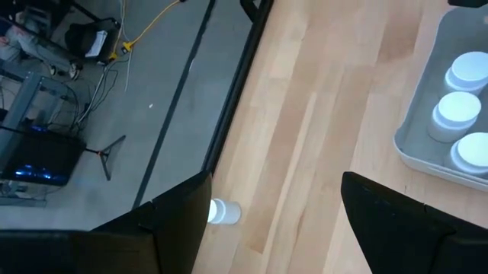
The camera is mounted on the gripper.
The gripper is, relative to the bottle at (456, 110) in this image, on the left.
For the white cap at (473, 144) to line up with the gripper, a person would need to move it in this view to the left.
